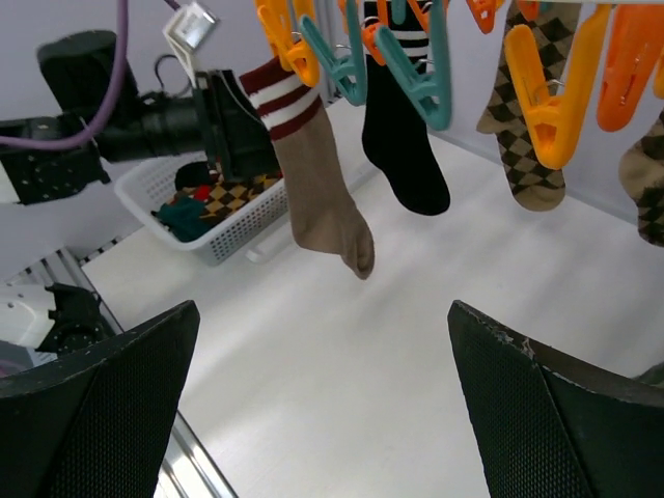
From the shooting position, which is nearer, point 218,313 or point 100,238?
point 218,313

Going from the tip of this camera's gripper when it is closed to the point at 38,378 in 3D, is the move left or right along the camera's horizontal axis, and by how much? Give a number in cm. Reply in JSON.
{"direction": "left", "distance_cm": 5.4}

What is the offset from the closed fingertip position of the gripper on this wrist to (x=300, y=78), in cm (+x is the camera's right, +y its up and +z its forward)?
(-2.1, 15.7, 16.9)

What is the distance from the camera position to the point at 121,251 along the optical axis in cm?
76.7

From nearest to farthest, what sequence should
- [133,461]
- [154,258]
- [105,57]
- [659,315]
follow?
1. [133,461]
2. [105,57]
3. [659,315]
4. [154,258]

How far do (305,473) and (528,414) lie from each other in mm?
467

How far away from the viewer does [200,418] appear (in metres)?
0.547

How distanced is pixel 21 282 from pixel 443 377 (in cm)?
76.3

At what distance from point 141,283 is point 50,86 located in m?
0.416

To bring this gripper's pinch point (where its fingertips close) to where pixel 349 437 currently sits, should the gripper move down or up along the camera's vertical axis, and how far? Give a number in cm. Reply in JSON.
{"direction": "down", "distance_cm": 21.2}

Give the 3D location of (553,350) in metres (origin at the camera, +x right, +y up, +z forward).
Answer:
(0.055, -0.024, 0.100)

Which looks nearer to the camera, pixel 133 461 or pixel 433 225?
pixel 133 461

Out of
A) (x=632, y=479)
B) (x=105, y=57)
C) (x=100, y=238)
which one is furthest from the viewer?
(x=100, y=238)

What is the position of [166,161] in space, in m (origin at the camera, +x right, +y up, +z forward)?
(-0.318, 0.175, 0.777)

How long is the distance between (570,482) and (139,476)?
0.099m

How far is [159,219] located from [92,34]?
0.380 m

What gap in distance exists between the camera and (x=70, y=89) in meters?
0.359

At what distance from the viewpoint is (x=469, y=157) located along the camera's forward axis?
81.1cm

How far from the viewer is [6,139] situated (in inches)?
13.89

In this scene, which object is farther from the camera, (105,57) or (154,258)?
(154,258)

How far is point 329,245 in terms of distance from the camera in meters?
0.427

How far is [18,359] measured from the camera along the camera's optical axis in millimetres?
643

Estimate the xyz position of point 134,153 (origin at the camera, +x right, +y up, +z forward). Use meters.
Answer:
(-0.199, 0.100, 0.407)

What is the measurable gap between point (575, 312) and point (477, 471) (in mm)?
268

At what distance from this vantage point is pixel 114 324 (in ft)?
2.172

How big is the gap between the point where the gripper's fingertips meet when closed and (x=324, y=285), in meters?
0.512

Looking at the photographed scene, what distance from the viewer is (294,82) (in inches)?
12.80
